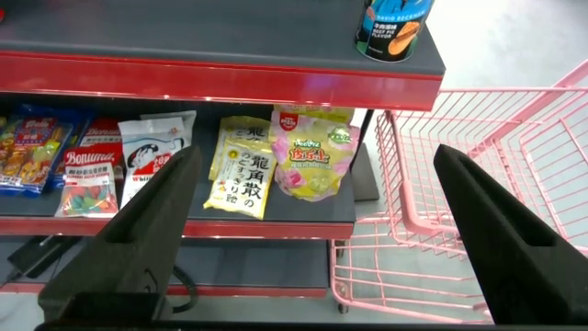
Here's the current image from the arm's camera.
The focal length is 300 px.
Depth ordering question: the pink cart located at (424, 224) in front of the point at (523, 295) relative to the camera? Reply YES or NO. NO
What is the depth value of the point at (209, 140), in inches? 30.1 in
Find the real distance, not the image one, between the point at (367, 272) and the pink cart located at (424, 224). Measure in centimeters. 69.7 cm
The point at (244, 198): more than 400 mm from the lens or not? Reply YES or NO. YES
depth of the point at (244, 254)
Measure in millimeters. 1016 mm
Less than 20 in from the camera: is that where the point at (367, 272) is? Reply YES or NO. NO
